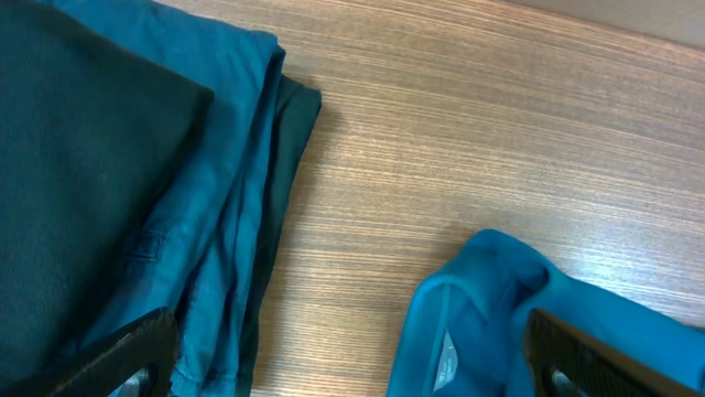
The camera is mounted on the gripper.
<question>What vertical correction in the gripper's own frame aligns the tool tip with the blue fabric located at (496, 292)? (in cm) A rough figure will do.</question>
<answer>11 cm down</answer>
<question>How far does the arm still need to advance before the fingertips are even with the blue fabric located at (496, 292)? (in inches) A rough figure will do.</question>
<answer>About 5 in</answer>
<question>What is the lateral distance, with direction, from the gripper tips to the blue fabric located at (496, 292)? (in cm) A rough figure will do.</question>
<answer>11 cm to the right</answer>
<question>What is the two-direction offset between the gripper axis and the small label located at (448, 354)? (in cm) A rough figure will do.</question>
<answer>7 cm to the right and 15 cm down</answer>
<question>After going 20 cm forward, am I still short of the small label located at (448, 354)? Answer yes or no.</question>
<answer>No</answer>
